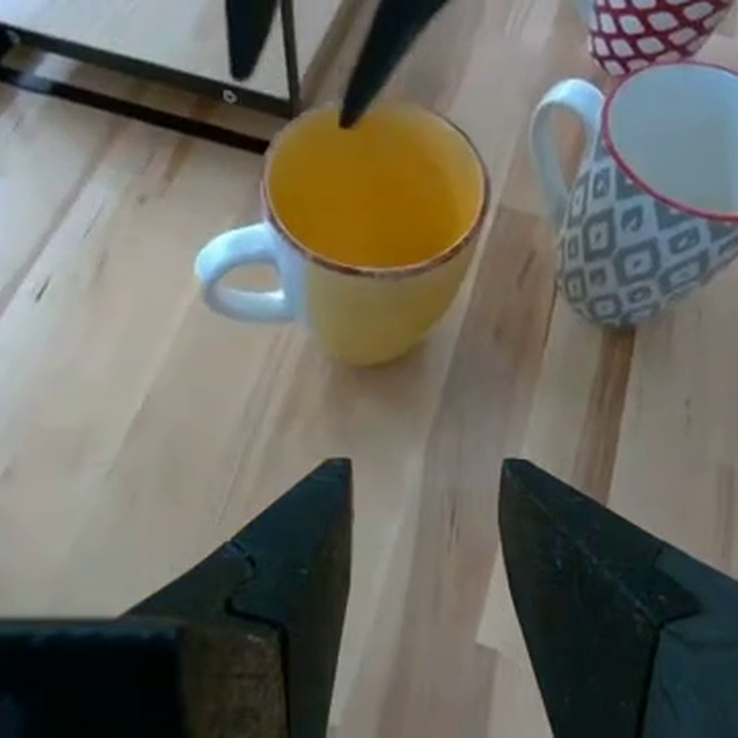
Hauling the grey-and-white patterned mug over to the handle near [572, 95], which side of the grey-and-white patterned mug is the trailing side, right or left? Right
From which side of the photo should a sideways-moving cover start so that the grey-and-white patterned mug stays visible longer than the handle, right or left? Left
